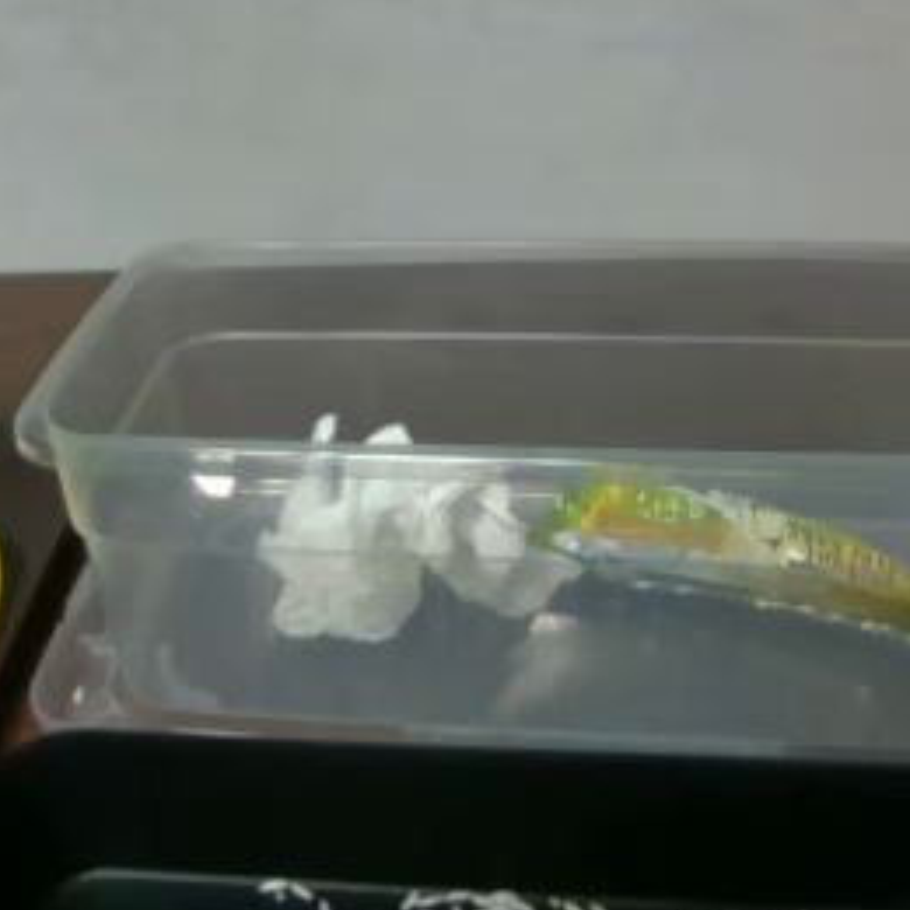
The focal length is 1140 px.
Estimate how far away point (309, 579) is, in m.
0.299
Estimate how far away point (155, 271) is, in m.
0.358
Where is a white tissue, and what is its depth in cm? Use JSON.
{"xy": [362, 530], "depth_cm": 28.6}
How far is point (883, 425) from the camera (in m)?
0.383
